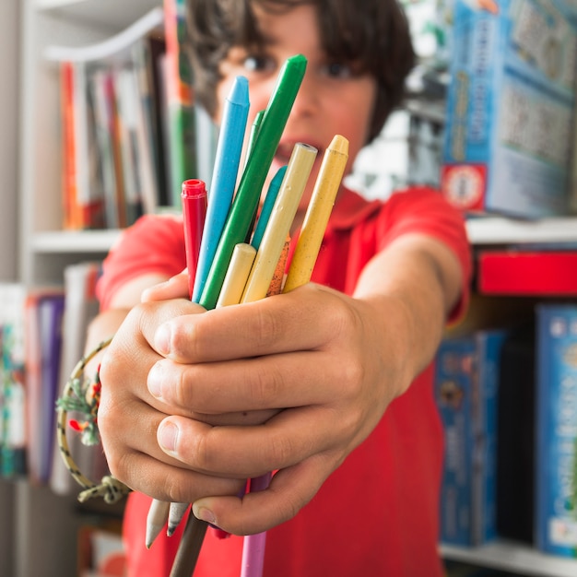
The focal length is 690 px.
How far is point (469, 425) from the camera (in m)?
0.67
